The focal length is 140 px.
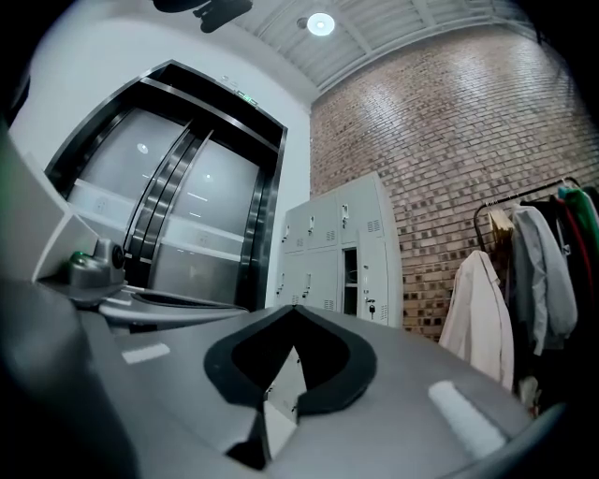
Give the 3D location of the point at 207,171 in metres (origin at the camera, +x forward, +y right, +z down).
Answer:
(1.141, -0.872, -0.628)

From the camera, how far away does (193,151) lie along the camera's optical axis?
3.422 feet

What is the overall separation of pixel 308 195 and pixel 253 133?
1018 millimetres

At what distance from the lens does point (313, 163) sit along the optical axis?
2034 millimetres

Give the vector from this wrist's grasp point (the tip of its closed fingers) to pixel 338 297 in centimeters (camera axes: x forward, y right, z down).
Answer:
(66.3, 23.8, 30.1)

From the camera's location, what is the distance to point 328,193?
1064 millimetres

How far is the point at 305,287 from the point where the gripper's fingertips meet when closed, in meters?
0.91

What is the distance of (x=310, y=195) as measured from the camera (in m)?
1.86

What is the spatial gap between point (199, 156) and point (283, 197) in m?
0.95

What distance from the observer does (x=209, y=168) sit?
1.16 metres

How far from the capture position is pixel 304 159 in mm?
1989

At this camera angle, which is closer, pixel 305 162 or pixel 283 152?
pixel 283 152

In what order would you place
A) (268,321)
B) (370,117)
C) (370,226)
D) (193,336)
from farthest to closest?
(370,117), (370,226), (268,321), (193,336)

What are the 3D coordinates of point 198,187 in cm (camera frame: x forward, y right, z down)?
(106.8, -88.8, -44.4)

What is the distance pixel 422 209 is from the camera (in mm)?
874

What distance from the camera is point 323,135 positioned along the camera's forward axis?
81.50 inches

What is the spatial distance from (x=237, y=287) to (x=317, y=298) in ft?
2.35

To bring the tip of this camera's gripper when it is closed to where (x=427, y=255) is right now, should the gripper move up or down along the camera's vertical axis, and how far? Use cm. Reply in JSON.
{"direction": "down", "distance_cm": 7.7}

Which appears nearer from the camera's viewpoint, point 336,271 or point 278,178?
point 336,271

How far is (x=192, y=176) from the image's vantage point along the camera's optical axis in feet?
3.40

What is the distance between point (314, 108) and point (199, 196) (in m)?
3.38

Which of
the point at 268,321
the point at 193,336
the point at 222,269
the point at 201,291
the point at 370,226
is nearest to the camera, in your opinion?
the point at 193,336

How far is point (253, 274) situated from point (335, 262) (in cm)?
73.1

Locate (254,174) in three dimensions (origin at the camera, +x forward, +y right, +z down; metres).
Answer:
(1.528, -0.520, -0.734)

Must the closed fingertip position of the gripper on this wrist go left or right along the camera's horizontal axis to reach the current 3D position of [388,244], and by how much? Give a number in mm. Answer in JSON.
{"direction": "right", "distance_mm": 470}

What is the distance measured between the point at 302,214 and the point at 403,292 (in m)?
1.00

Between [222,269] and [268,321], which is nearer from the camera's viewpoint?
[268,321]
